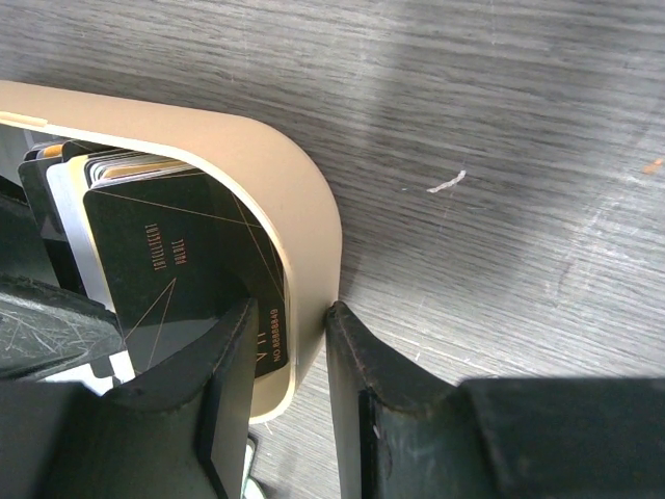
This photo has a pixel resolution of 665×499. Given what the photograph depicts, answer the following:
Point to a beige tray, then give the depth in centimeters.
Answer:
(300,218), 12.2 centimeters

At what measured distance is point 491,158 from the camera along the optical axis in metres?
0.123

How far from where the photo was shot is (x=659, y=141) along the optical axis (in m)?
0.108

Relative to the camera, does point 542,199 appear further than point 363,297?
No

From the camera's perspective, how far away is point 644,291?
0.125 metres

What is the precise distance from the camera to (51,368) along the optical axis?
13.0 cm

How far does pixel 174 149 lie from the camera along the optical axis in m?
0.109

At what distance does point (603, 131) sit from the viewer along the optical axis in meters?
0.111

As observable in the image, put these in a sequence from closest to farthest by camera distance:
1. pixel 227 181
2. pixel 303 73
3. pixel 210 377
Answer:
1. pixel 210 377
2. pixel 227 181
3. pixel 303 73

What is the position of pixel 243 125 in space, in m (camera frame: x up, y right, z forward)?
(0.037, -0.027, 0.134)

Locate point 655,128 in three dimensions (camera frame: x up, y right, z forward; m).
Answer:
(0.027, 0.073, 0.107)

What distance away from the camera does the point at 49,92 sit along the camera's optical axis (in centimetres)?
15.4

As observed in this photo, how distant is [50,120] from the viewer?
0.124 m

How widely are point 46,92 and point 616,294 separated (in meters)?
0.195

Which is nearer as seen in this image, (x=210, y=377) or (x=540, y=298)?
(x=210, y=377)

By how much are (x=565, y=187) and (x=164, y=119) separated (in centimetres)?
11.2

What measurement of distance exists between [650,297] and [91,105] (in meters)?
0.173

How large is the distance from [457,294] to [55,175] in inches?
5.16
